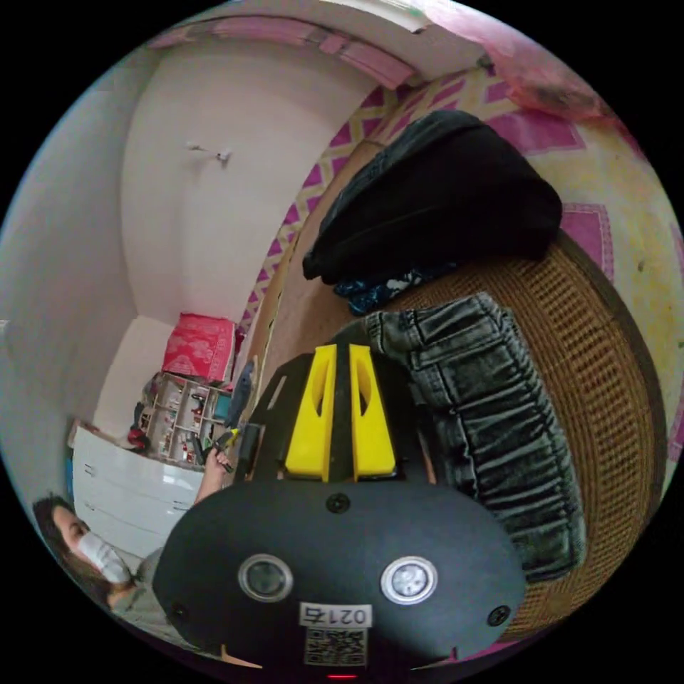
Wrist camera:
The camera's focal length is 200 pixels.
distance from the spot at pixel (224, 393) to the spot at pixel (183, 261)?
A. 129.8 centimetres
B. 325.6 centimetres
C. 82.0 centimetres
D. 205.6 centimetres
D
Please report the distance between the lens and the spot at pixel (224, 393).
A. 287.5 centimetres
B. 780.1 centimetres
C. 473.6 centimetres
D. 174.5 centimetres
A
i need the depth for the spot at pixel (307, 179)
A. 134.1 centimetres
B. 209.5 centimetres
A
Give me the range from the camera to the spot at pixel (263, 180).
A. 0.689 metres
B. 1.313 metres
B
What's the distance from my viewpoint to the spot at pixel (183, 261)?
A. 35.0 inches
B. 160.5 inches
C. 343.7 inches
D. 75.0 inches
D
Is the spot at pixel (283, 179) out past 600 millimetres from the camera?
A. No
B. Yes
B
